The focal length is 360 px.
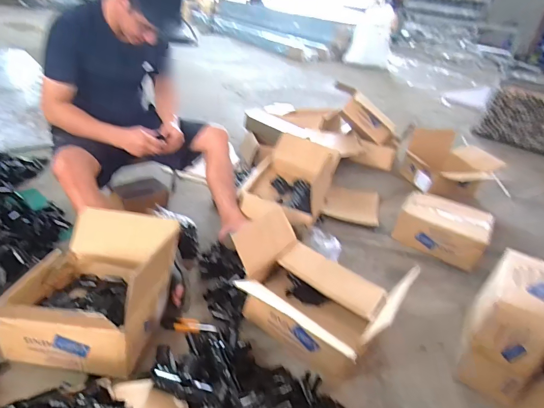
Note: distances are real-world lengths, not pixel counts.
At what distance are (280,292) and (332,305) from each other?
0.519 feet

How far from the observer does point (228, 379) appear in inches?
31.27

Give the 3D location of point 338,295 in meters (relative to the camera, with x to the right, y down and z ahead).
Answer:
(0.193, 0.267, 1.082)

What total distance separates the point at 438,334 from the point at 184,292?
78.5cm

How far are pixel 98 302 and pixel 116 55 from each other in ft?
3.224

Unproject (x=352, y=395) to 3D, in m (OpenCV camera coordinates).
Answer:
(0.203, 0.485, 0.941)

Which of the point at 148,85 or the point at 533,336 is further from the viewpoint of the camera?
the point at 148,85

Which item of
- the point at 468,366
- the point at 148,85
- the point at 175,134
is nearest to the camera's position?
the point at 468,366

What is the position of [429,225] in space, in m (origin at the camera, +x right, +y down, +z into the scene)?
(0.656, 0.091, 1.577)

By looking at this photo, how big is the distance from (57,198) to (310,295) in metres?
1.192

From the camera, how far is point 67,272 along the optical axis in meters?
0.992

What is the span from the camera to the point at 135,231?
45.86 inches

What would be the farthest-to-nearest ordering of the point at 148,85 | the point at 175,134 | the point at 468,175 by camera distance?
the point at 468,175, the point at 148,85, the point at 175,134

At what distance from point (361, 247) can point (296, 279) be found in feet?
1.738

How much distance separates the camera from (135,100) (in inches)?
61.18

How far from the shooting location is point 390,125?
2217 millimetres

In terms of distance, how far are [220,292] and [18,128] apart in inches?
61.90

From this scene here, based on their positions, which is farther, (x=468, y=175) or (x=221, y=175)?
(x=468, y=175)

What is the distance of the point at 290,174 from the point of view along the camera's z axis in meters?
1.668

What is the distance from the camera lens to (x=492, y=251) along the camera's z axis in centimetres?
168.1

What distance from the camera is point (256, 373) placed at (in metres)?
0.876

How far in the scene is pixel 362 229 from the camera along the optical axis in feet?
5.516

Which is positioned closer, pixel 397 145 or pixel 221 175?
pixel 221 175
